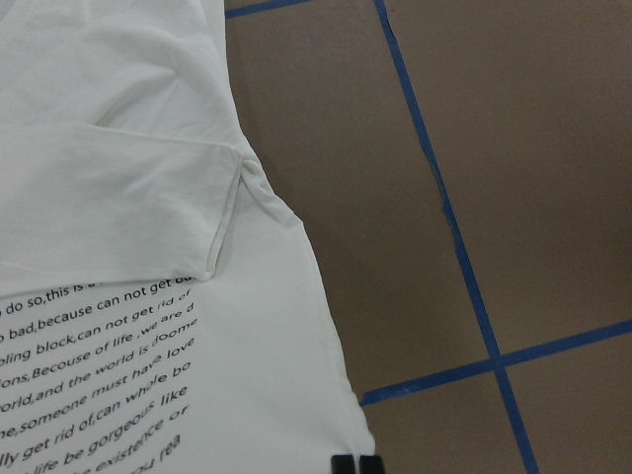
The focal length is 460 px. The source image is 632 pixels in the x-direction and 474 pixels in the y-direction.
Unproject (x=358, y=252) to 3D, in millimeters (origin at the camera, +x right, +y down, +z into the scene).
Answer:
(38, 15, 412)

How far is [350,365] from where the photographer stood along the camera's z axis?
388 millimetres

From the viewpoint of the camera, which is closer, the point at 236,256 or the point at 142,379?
the point at 142,379

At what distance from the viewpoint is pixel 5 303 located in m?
0.386

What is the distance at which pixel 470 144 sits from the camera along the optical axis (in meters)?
0.439

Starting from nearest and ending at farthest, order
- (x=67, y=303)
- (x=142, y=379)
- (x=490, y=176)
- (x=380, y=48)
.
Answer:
(x=142, y=379), (x=67, y=303), (x=490, y=176), (x=380, y=48)

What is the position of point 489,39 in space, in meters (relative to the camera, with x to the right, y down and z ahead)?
(0.176, -0.200, 0.467)

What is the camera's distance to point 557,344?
0.392 meters

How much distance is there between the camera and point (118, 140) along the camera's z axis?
0.430m

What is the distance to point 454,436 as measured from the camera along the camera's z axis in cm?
37.4

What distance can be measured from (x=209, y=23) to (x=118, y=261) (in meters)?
0.258

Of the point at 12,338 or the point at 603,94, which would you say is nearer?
the point at 12,338

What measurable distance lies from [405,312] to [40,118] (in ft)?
1.268

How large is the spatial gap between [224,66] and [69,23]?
0.558 feet

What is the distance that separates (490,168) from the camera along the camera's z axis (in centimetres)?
43.3

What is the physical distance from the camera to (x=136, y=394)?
14.08 inches

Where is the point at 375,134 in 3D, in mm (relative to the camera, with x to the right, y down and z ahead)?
(56, -97, 441)

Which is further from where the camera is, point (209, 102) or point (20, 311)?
point (209, 102)

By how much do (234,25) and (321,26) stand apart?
0.090m

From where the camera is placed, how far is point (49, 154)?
0.426 metres

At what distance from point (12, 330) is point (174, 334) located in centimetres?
13.6

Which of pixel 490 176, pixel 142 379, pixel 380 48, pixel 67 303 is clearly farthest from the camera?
pixel 380 48

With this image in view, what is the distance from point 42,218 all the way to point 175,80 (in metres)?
0.180
